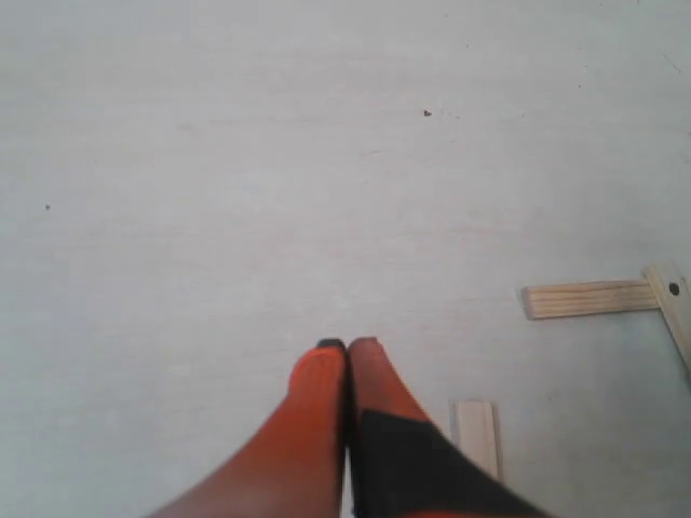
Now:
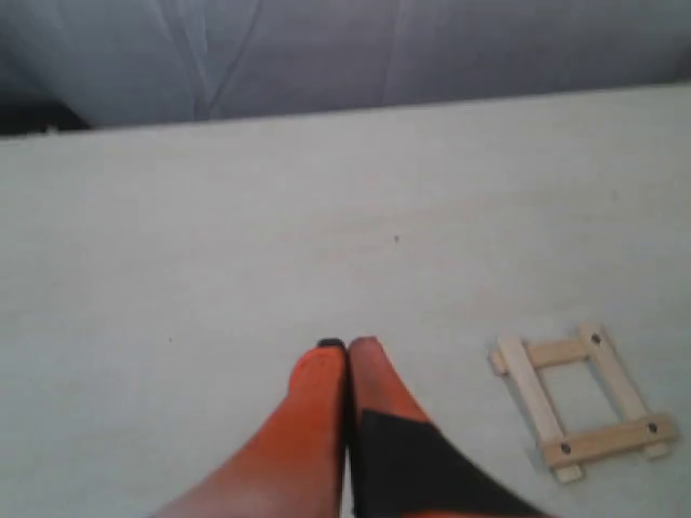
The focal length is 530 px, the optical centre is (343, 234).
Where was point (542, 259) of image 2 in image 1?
[621, 160]
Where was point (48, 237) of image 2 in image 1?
out of view
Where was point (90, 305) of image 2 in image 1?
out of view
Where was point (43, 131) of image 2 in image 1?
out of view
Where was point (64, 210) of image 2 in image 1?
out of view
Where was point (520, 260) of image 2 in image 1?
[592, 157]
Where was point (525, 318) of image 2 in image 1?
[583, 243]
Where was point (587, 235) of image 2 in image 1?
[685, 136]
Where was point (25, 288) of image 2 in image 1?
out of view
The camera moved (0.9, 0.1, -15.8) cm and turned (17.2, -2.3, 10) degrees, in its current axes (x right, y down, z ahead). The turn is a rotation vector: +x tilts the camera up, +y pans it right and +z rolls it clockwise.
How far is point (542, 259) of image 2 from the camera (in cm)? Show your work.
Match in image 1: (621, 160)
Lens distortion: small
Without the rotation = (621, 160) rotated by (-17.2, 2.3, -10) degrees = (642, 270)
Parallax in x = 642 − 542 = 100 px
Pixels from centre = 642 − 343 = 299 px
Depth = (focal length × move right − pixels from centre × move ahead) / parallax = (530 × 0.9 − 299 × (-15.8)) / 100 = (477 − (-4724.2)) / 100 = 5201.2 / 100 = 52.0 cm
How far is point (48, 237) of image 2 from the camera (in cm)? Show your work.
Match in image 1: out of view, so can't triangulate
Depth ≈ 46.6 cm
